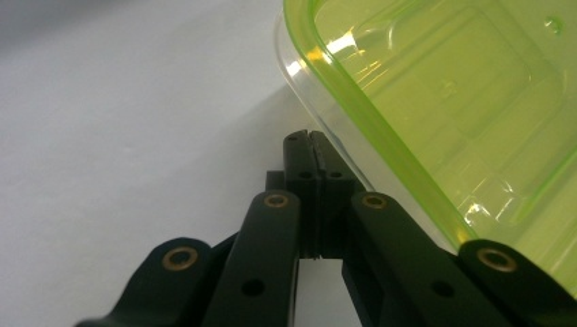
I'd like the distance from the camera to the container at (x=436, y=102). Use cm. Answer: 13.0
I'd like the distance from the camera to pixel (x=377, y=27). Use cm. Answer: 12.7
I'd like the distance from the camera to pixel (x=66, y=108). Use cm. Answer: 10.0
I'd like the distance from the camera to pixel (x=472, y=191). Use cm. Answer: 12.4
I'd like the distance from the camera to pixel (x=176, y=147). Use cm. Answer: 10.5
